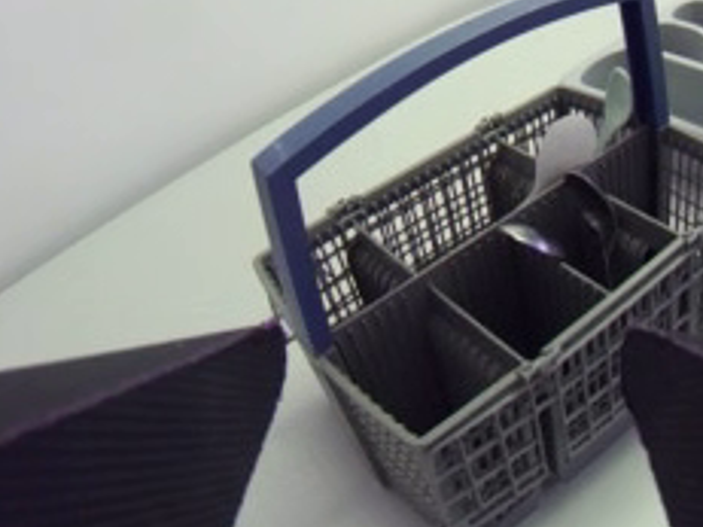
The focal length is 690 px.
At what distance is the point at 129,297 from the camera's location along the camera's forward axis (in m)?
0.553

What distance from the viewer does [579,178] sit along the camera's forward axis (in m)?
0.322

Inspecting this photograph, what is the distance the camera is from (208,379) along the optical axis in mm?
85

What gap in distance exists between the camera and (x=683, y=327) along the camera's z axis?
0.316 metres

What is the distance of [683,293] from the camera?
0.986 feet

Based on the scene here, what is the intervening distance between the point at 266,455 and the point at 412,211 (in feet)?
0.559

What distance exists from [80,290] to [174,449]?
1.789 ft

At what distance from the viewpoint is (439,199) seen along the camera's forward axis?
0.393 m

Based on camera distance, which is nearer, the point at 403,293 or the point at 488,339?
the point at 488,339

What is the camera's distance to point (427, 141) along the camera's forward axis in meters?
0.613

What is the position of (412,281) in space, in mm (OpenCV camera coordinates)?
(27, 8, 310)

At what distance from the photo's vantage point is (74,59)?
1.913ft

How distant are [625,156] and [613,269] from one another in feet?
0.211

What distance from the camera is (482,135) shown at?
0.389 m

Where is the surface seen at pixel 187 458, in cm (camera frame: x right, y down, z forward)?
(-2.0, 2.4, 8.0)

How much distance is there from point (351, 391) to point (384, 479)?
3.82 inches

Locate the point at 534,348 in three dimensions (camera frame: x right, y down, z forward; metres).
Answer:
(0.094, 0.046, 0.351)

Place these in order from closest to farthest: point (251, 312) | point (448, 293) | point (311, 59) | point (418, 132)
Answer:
point (448, 293) → point (251, 312) → point (418, 132) → point (311, 59)

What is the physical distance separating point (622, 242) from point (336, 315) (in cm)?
16.2

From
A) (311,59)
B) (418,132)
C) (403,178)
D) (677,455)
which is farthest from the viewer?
(311,59)

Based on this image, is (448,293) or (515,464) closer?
(515,464)

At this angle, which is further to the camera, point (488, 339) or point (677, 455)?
point (488, 339)

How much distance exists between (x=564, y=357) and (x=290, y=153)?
0.132 meters
